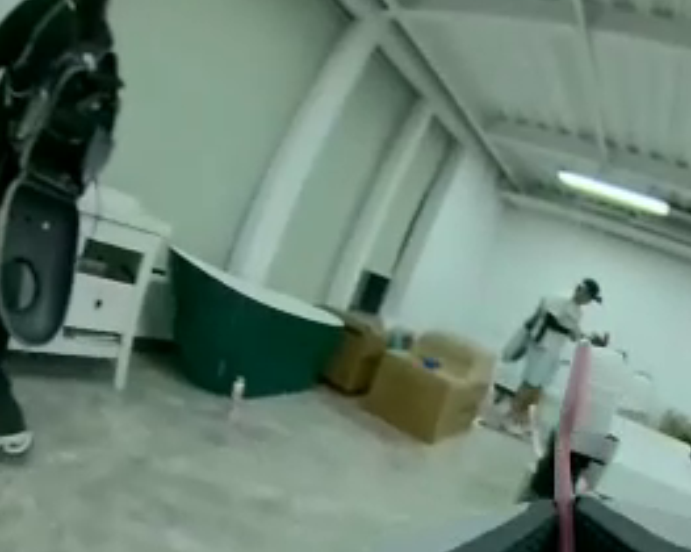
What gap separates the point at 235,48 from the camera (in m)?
2.569

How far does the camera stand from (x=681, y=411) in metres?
3.240

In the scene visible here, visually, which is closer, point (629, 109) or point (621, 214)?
point (629, 109)

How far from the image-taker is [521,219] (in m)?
5.082

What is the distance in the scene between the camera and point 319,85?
298.5cm

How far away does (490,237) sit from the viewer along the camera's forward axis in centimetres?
524.2

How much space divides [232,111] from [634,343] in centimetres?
457.6

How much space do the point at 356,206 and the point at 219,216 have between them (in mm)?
1242

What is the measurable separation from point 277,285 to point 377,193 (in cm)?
118.3

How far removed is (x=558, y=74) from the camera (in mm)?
2684

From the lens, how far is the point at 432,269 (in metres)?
4.540

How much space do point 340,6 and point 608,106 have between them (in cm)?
222.9

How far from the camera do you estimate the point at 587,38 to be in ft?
6.059

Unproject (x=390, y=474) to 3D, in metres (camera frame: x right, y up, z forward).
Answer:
(0.169, -1.042, 2.038)

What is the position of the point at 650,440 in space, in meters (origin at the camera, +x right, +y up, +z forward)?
(1.857, -1.107, 1.912)

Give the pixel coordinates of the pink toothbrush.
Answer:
(563, 540)

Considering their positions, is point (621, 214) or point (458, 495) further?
point (621, 214)
